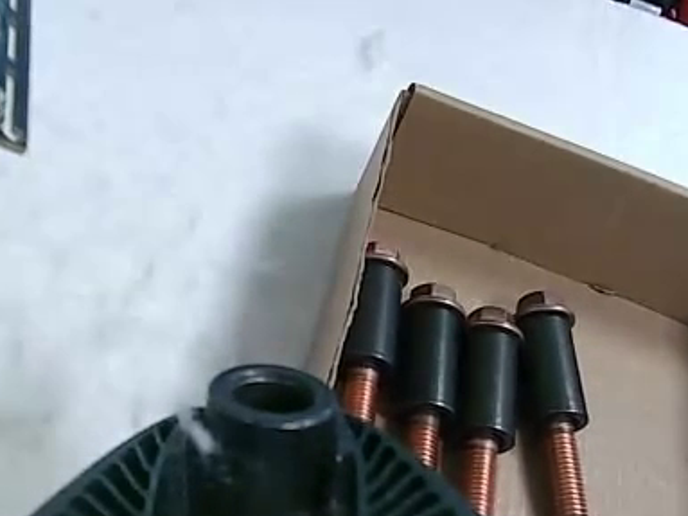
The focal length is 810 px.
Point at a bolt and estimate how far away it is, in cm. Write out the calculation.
Position in the image: (555, 394)
Opposite edges: (530, 415), (584, 407)
Apparent size = √((584 − 530)² + (415 − 407)²) = 55 px
Actual size ≈ 1.5 cm
Depth = focal length × actual size ÷ apparent size = 810 × 1.5 ÷ 55 = 22.1 cm
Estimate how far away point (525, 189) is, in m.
0.26
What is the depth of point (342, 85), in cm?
31.5
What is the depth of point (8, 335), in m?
0.22
